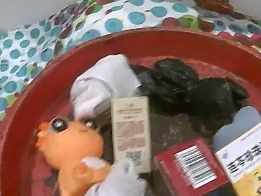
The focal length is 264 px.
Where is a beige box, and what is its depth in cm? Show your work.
Location: (130, 133)
Edges: (112, 136), (151, 134)
Size in pixels = √((151 - 112)² + (136 - 134)²) = 39 px
Actual size ≈ 3.1 cm
Depth = focal length × actual size / size in pixels = 264 × 3.1 / 39 = 21.0 cm
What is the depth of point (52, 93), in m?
0.281
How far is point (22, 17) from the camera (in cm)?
58.3
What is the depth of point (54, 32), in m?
0.523
